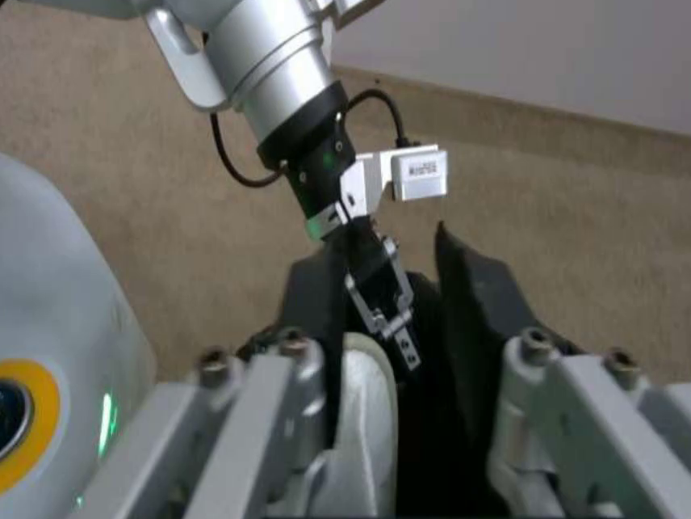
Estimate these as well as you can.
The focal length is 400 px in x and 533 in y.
Question: Find out if the surface at <106, 222> is farther than 1 meter from the camera
True or false?
Answer: False

Question: Find out if the surface at <551, 118> is farther than 1.8 meters from the camera
True or false?
Answer: False

Question: Find out if the surface at <656, 171> is farther than 0.46 meters from the camera
True or false?
Answer: True

Question: Find out if the surface at <517, 38> is farther than 0.5 meters from the camera
True or false?
Answer: True

Question: Find out if the surface at <619, 113> is farther than 0.6 meters from the camera
True or false?
Answer: True

Question: Find out if the surface at <441, 29> is farther than 0.6 meters from the camera
True or false?
Answer: True

